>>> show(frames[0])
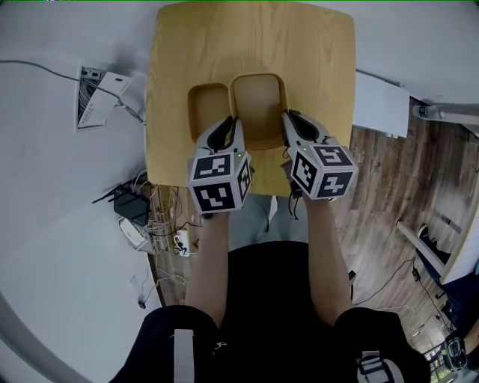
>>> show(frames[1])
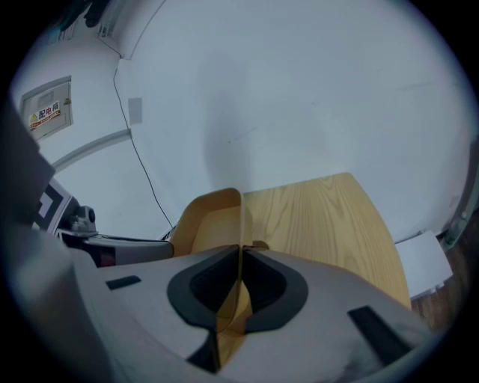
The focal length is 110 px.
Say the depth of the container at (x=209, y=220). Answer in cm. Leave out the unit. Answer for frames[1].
18.2
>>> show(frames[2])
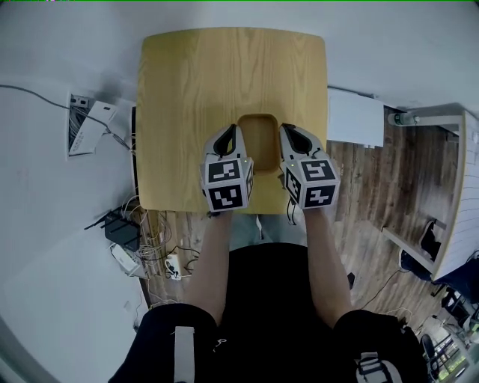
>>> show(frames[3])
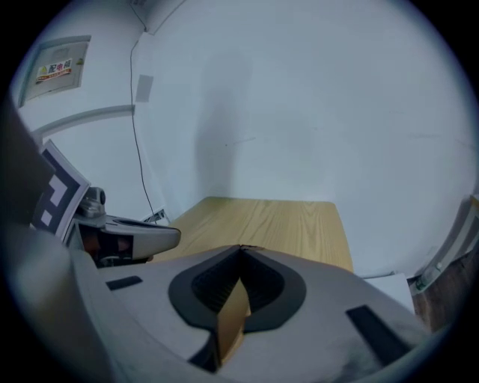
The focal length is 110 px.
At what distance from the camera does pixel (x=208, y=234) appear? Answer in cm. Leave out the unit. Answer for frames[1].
16.6
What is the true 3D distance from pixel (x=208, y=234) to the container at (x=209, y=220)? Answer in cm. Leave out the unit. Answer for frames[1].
2.4
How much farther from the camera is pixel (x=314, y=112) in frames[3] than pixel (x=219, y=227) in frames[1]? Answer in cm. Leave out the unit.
8.9
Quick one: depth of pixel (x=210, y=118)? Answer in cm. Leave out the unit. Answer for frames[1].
41.7
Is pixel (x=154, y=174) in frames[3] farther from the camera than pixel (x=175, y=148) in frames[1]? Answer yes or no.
Yes
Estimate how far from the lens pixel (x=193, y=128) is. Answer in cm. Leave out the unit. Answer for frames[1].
47.5
